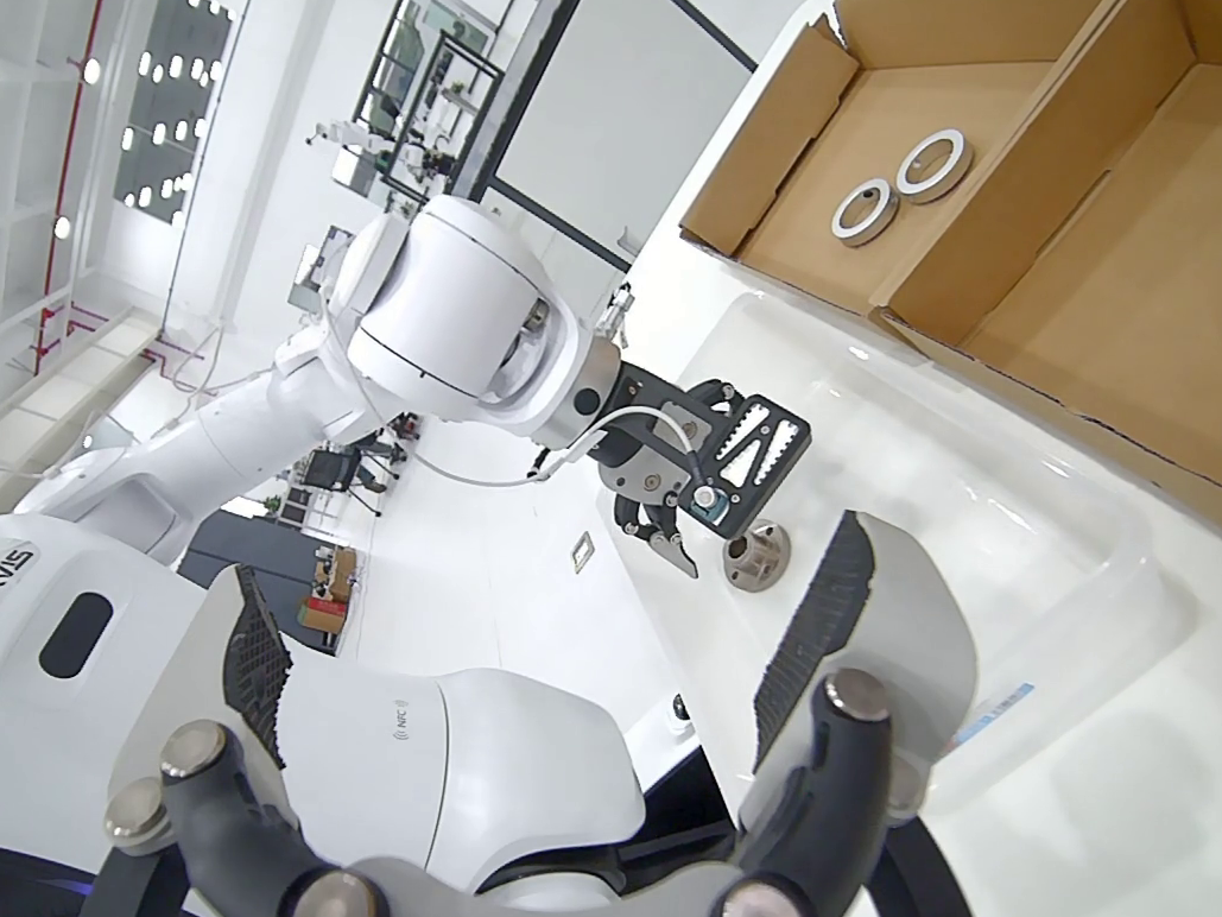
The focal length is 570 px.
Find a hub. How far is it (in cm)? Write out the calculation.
Location: (757, 552)
Opposite edges: (727, 579), (789, 541)
Span in pixels = sqrt((789 - 727)^2 + (579 - 541)^2) = 73 px
Actual span: about 5.3 cm
Distance = focal length * actual span / span in pixels = 570 * 5.3 / 73 = 41.4 cm
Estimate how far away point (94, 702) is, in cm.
33.3
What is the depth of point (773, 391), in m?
0.46
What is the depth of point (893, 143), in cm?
44.7
